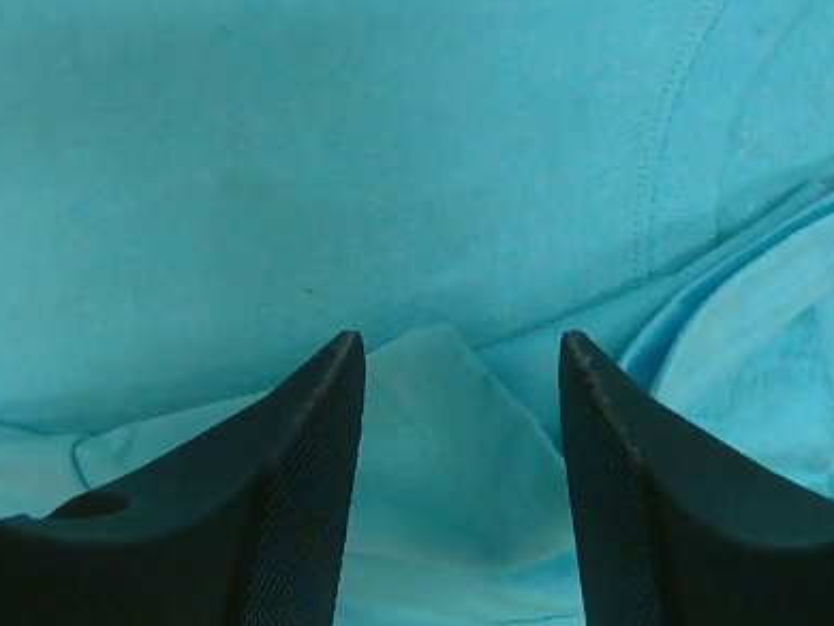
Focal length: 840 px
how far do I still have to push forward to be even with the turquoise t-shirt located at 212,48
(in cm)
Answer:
6 centimetres
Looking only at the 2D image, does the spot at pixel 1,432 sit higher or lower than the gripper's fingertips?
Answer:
lower
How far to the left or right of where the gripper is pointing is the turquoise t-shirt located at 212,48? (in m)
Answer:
0.05 metres to the left
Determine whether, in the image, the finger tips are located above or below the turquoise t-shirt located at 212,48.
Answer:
below
